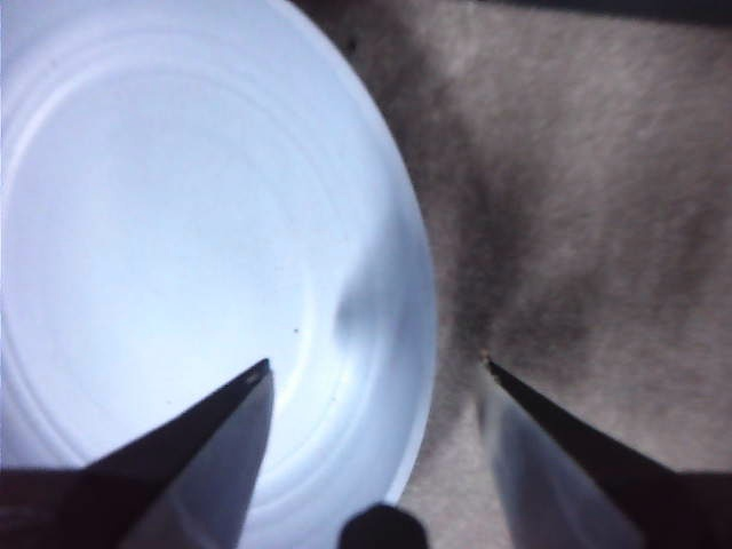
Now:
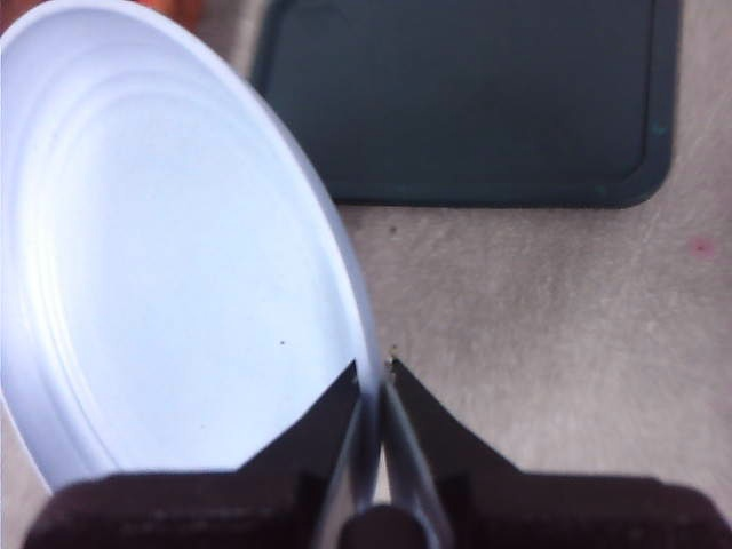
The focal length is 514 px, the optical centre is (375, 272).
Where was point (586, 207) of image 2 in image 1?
out of view
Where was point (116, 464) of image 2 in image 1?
out of view
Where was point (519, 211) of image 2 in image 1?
[657, 24]
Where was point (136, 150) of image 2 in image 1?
out of view
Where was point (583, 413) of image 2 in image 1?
hidden
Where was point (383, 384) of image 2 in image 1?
on the gripper
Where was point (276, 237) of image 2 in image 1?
out of view
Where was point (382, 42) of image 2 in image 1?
out of view
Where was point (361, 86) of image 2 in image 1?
out of view
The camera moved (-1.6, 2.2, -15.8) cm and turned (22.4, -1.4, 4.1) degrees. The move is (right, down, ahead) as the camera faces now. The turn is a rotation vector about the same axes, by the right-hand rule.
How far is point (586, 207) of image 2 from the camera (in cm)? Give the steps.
Match in image 1: out of view, so can't triangulate
Estimated depth ≈ 27.5 cm
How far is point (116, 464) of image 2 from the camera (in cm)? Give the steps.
Match in image 1: out of view, so can't triangulate
Estimated depth ≈ 21.6 cm
